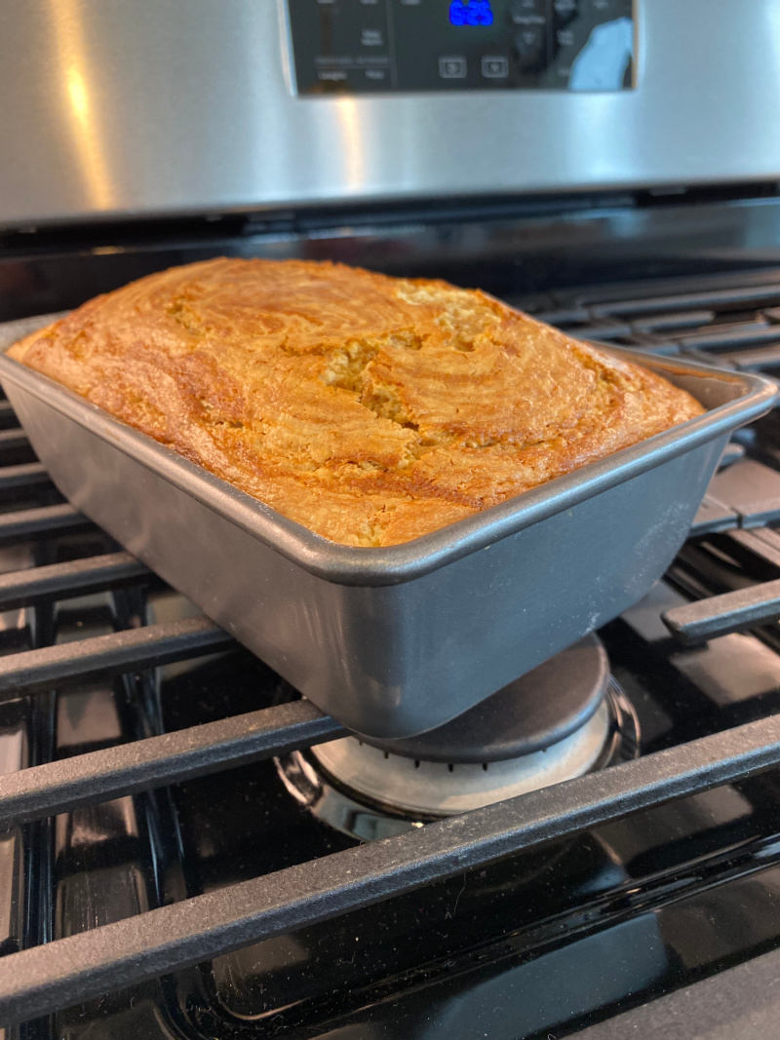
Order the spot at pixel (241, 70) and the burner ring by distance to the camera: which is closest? burner ring
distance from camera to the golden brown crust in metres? 0.337
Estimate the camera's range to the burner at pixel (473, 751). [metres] 0.295
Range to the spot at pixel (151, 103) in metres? 0.438
